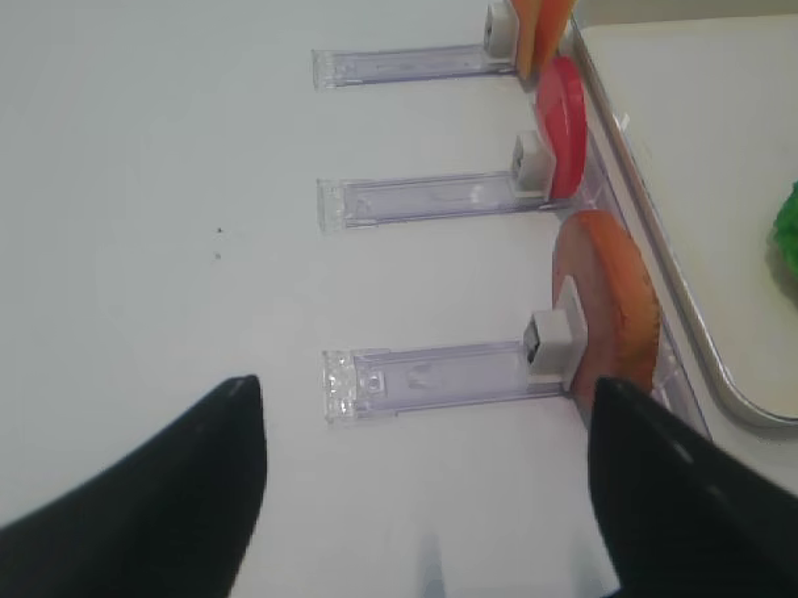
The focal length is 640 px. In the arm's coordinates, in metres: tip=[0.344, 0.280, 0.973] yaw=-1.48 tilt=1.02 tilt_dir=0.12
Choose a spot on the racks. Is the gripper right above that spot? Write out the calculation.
Racks: pixel (434, 376)
Spot straight below the gripper: (441, 594)
Offset right in the picture ≈ -0.002 m
Offset up in the picture ≈ 0.103 m
Picture right, in the arm's axes = (cos(yaw), sin(yaw)) = (cos(-1.48), sin(-1.48)) = (0.091, -0.996)
Picture up, in the arm's axes = (-sin(yaw), cos(yaw)) = (0.996, 0.091)
Move = offset right · picture right + offset up · picture up = -0.002 · (0.091, -0.996) + 0.103 · (0.996, 0.091) = (0.102, 0.011) m
New position = tip + move = (0.344, 0.280) + (0.102, 0.011) = (0.446, 0.291) m
Distance to move = √(0.102² + 0.011²) = 0.103 m
Lined up (within 0.02 m)? 0.103 ≥ 0.02, so no
